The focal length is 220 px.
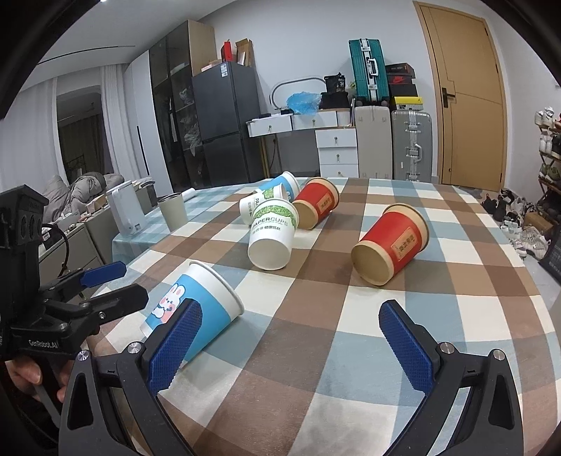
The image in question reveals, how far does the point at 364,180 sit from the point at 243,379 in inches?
24.97

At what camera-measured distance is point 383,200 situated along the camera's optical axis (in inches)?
18.52

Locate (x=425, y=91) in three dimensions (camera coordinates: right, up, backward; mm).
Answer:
(1726, 1922, -1808)

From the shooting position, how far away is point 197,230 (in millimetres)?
455

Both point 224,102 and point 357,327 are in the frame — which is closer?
point 357,327

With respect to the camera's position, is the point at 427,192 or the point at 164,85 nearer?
the point at 427,192

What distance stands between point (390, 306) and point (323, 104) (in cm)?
220.8

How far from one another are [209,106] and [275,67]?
3.370ft

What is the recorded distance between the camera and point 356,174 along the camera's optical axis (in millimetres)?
1933

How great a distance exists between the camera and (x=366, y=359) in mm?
161

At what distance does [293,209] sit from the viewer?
335 millimetres

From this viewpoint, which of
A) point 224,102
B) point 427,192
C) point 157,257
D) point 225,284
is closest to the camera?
point 225,284

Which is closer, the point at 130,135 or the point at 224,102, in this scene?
the point at 224,102

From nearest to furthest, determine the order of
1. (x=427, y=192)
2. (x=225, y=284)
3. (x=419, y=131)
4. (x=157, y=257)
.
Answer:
1. (x=225, y=284)
2. (x=157, y=257)
3. (x=427, y=192)
4. (x=419, y=131)

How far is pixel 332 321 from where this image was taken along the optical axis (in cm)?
20.6

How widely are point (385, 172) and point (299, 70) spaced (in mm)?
1683

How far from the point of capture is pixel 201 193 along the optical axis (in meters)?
1.190

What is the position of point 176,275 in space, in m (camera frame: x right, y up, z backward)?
(-0.183, -0.054, -0.311)

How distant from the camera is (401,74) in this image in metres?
1.488

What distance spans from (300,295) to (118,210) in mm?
913

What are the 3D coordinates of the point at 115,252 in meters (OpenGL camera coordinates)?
(-0.875, -0.050, -0.817)

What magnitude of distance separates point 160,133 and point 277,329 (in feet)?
12.722

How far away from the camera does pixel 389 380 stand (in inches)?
5.37
